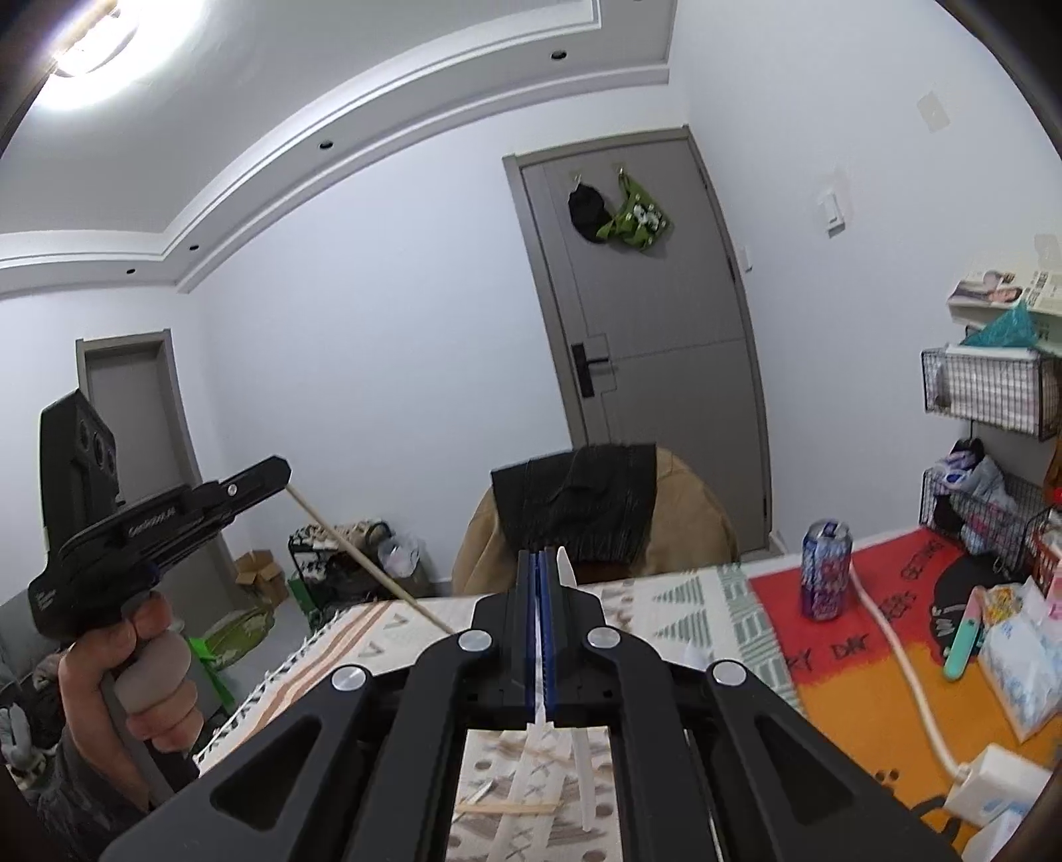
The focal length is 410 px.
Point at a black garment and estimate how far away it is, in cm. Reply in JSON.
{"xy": [588, 501], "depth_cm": 69.5}
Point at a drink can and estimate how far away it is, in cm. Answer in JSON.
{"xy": [828, 543], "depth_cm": 35.6}
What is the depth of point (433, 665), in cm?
6.9
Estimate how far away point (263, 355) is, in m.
1.94
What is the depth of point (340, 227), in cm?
170.0
